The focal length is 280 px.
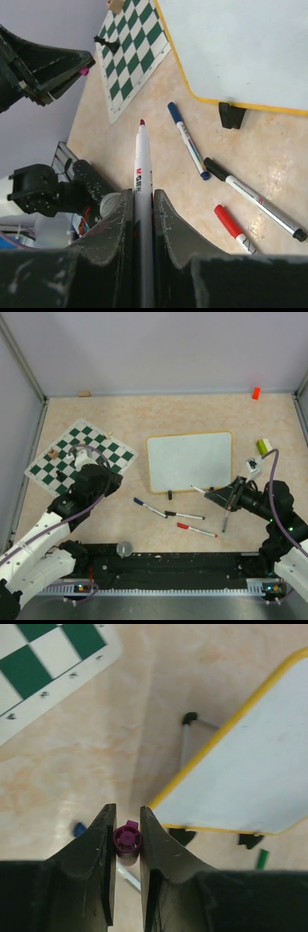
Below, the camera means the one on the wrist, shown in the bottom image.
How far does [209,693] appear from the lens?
397mm

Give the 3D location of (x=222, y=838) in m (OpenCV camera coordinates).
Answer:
(0.100, 0.089, 0.420)

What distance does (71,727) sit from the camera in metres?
0.27

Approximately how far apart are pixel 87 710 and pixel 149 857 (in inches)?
8.50

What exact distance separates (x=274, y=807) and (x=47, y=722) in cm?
30.3

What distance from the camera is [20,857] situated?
0.772 feet

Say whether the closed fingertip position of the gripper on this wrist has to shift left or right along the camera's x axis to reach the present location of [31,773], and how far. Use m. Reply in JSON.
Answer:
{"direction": "left", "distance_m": 0.096}

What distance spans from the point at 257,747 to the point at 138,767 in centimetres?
12.7

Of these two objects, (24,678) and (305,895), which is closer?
(305,895)

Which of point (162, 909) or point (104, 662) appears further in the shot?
point (104, 662)

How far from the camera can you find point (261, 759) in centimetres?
27.6

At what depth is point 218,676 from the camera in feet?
1.34

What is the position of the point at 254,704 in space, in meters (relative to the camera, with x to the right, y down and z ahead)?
(0.074, -0.054, 0.212)

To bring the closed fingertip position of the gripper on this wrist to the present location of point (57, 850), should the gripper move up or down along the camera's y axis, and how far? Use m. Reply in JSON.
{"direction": "down", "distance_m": 0.050}

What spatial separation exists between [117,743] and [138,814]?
85 mm

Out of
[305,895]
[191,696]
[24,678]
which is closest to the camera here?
[305,895]

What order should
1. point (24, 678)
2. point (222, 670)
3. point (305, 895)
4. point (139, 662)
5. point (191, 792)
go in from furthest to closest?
point (222, 670), point (139, 662), point (191, 792), point (24, 678), point (305, 895)

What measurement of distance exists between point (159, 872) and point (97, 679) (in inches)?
9.83

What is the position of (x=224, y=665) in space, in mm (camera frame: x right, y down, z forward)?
(102, -166, 418)

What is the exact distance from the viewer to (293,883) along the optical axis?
36mm

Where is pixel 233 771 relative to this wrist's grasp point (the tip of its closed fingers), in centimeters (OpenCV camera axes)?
(9.1, -2.5, 12.9)

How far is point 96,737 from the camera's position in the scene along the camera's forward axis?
0.930 feet

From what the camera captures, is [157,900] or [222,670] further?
[222,670]

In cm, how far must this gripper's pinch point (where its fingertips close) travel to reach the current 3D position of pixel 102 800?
14.6

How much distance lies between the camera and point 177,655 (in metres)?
0.36

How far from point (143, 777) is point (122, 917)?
6.29 inches

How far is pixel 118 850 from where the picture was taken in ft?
0.38
